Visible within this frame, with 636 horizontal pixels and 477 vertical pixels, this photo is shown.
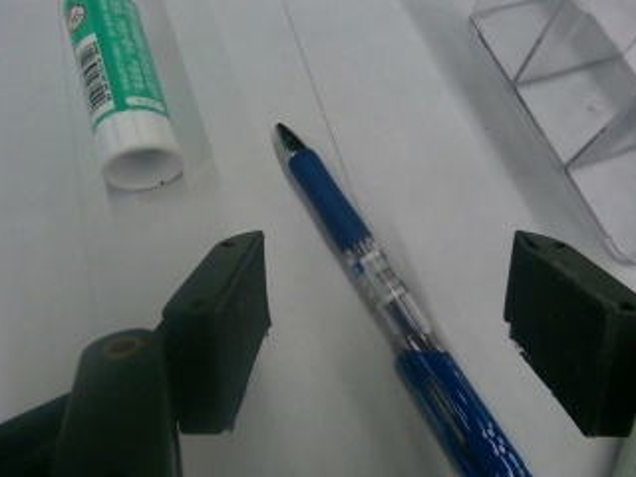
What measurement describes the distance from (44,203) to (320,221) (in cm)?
9.6

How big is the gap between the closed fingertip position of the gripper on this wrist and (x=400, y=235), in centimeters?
4.2

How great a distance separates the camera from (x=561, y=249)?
8.5 centimetres

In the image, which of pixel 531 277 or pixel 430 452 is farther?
pixel 430 452

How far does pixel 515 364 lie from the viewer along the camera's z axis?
0.134 m

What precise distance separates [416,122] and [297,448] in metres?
0.124

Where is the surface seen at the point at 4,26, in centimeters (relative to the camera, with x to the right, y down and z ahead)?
(-12.7, -8.6, 18.4)

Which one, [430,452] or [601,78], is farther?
[601,78]

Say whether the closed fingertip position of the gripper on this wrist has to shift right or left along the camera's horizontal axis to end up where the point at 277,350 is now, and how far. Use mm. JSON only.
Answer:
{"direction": "left", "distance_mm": 30}

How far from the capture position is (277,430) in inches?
5.07

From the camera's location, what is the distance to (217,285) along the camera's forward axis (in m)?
0.077

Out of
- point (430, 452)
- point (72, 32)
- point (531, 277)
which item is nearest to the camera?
point (531, 277)

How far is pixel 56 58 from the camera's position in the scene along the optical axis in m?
0.179

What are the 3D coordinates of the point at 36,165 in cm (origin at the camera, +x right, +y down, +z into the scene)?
(-10.1, -2.6, 16.2)

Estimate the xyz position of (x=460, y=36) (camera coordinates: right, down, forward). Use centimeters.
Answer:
(6.2, -8.8, 18.4)

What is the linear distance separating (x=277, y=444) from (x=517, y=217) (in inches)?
4.40

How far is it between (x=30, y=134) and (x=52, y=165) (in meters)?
0.017

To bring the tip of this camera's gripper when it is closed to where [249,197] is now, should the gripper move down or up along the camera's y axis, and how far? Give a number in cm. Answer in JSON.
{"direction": "up", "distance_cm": 2.3}

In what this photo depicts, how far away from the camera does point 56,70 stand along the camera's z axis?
17.7cm

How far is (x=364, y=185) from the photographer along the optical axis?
0.158m

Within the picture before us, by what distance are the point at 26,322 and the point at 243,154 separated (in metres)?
0.089

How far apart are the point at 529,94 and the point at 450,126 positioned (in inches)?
1.50

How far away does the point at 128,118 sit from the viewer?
0.453 ft

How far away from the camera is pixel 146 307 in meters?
0.143

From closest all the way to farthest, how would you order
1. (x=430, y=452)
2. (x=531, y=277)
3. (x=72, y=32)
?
(x=531, y=277)
(x=430, y=452)
(x=72, y=32)

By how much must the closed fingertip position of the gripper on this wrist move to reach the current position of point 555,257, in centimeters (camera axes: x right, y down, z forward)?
(3.0, -0.5, -2.9)

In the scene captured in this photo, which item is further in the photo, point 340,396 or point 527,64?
point 527,64
